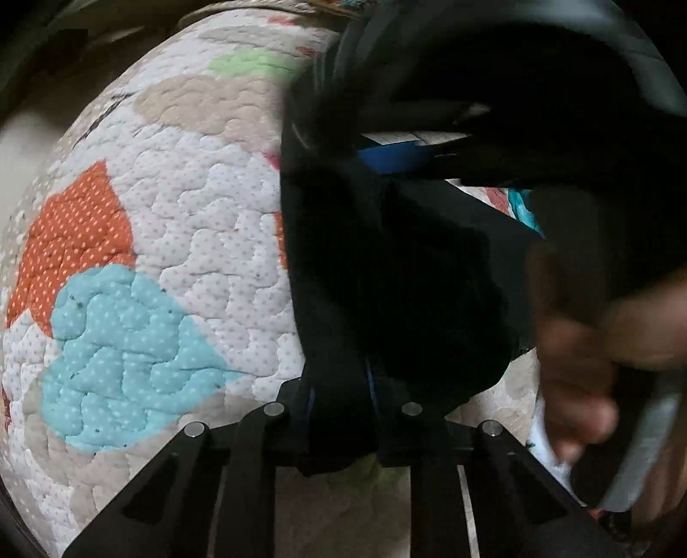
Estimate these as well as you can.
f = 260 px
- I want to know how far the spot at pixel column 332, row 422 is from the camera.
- Approximately 4.1 in
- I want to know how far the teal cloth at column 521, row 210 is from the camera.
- Approximately 14.6 in
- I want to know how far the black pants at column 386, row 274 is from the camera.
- Approximately 6.2 in
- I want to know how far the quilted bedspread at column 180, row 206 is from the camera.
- Approximately 4.4 in
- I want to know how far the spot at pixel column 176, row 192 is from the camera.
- Approximately 4.4 in
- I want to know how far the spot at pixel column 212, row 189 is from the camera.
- Approximately 4.9 in
